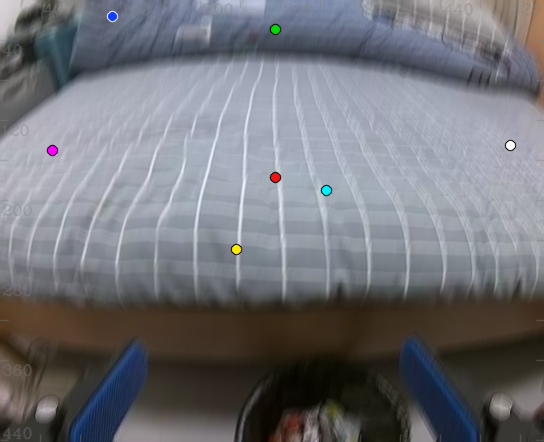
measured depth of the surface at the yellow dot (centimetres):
33.9
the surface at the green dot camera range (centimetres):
94.4
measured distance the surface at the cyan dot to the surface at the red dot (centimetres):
7.4
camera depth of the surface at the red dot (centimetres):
43.0
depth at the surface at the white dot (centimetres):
58.7
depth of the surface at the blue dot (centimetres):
83.2
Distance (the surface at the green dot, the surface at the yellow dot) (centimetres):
92.3
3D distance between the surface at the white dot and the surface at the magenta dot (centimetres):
100.7
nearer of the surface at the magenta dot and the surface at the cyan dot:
surface at the cyan dot
